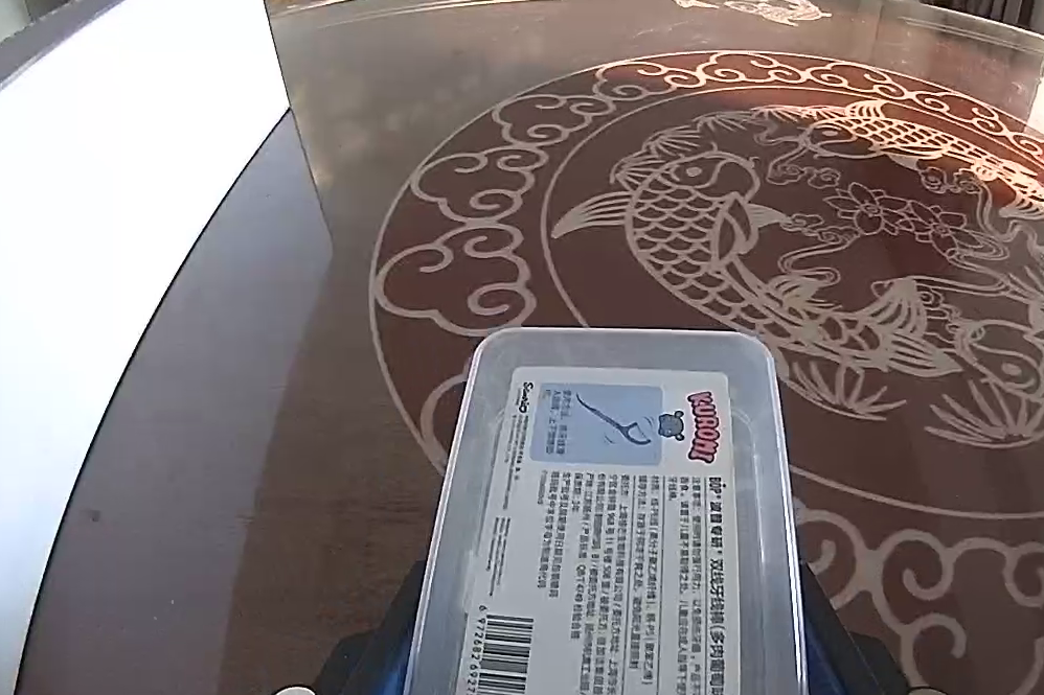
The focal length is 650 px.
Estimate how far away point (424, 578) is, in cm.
9.7
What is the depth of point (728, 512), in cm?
9.9
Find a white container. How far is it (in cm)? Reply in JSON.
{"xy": [607, 639], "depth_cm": 8.8}
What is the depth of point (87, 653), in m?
0.111
